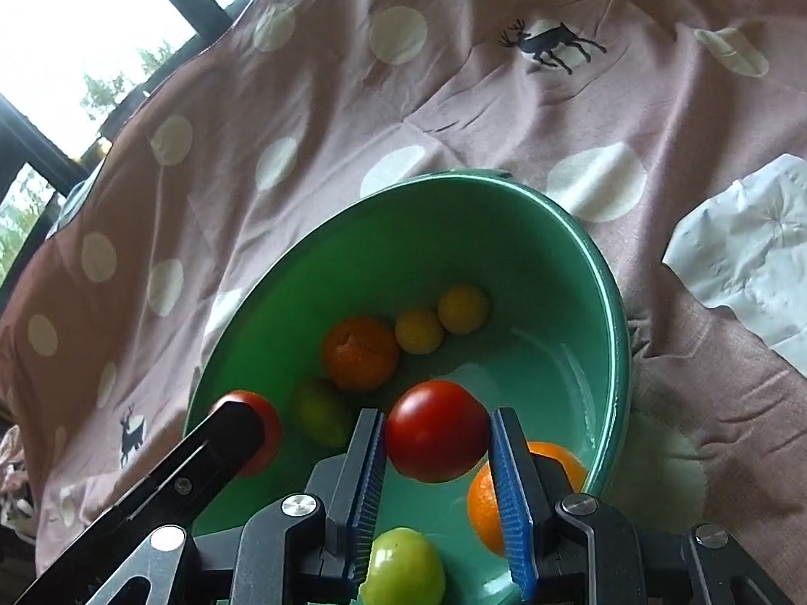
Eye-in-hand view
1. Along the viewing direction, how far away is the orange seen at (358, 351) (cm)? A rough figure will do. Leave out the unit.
23
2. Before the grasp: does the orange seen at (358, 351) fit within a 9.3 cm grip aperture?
Yep.
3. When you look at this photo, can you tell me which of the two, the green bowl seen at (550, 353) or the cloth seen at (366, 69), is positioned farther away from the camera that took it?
cloth
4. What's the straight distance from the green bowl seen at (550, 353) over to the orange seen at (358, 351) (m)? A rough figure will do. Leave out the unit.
0.10
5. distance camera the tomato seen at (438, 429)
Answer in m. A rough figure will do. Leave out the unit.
0.11
